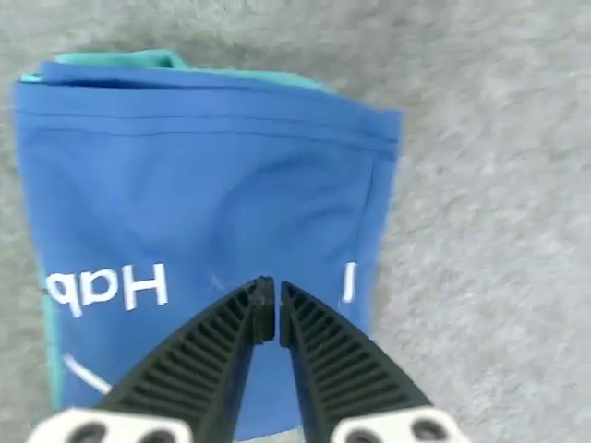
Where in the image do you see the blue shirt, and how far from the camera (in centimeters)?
[203,203], 19.1 centimeters

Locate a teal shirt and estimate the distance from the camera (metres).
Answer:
[138, 61], 0.183 metres

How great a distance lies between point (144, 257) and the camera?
0.185 metres

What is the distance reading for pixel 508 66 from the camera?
0.824 ft

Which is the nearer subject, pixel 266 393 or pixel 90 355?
pixel 90 355

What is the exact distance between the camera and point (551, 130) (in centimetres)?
26.2

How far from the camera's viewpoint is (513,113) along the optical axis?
255 millimetres

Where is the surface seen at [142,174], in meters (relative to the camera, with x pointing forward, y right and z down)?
(0.178, -0.069, -0.020)

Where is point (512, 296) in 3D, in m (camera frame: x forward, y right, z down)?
(0.269, 0.134, 0.048)

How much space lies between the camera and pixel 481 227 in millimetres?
259

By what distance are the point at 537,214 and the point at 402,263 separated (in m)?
0.097

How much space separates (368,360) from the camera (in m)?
0.095

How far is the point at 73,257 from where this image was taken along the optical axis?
176mm

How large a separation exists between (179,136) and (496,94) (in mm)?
188

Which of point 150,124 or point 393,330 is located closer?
point 150,124

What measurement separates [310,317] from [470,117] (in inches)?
7.43

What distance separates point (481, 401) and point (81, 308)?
0.244 meters

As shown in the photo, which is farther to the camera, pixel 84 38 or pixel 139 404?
pixel 84 38

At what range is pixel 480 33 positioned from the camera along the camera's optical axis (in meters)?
0.245
